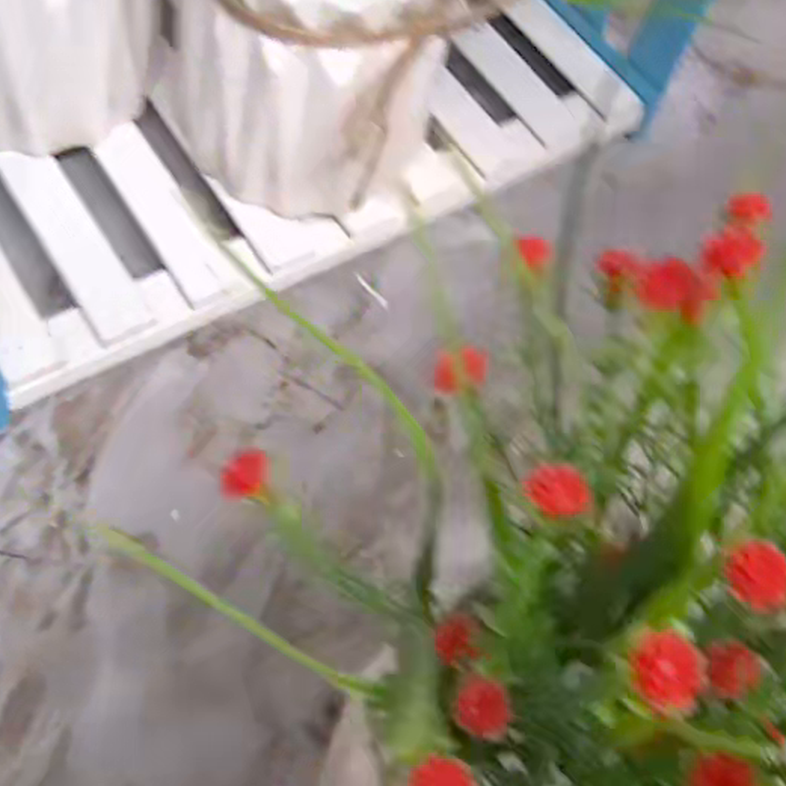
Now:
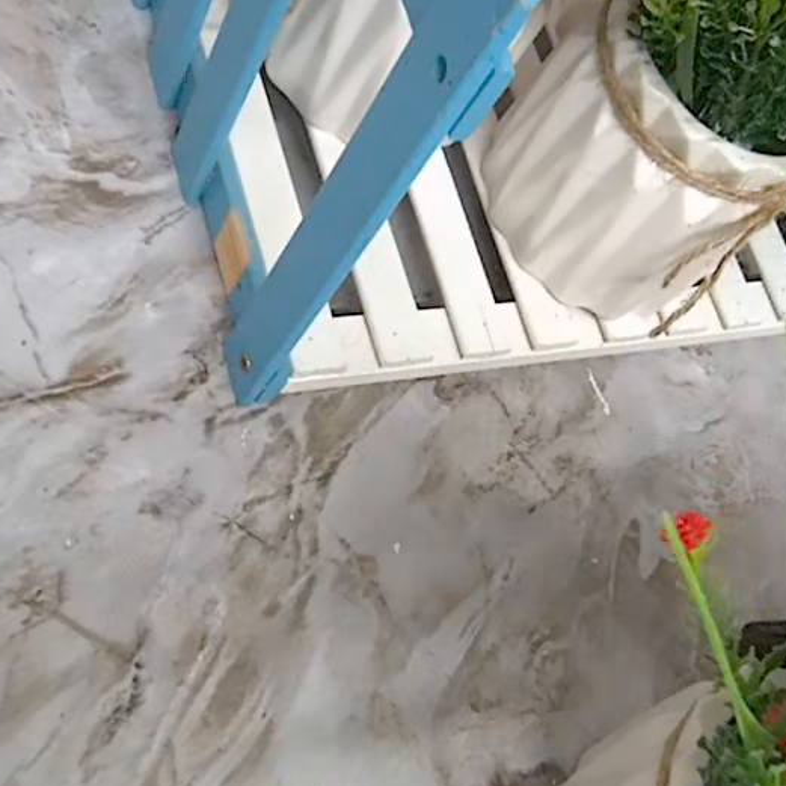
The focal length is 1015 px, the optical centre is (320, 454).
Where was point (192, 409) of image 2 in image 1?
out of view
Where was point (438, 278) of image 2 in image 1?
[151, 242]
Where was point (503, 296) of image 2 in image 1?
[227, 234]
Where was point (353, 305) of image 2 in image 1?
[63, 300]
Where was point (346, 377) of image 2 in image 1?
[72, 371]
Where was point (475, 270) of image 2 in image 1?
[185, 220]
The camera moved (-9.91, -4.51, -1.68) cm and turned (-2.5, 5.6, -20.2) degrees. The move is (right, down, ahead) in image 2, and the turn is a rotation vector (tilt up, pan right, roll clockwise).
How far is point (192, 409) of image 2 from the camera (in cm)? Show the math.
In image 1: out of view, so can't triangulate
Estimated depth ≈ 31.2 cm
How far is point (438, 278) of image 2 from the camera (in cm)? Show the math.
In image 1: (151, 242)
Lens distortion: small, but non-square pixels can throw off triangulation
Estimated depth ≈ 34.8 cm
